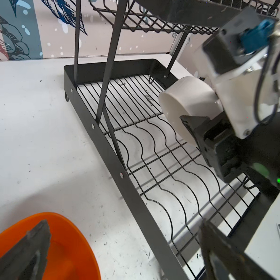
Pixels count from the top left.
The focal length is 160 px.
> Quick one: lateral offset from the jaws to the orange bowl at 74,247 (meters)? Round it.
left by 0.06 m
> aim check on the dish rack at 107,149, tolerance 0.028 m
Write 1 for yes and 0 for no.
0
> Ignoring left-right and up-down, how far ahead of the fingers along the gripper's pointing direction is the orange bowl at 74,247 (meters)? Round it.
about 0.05 m
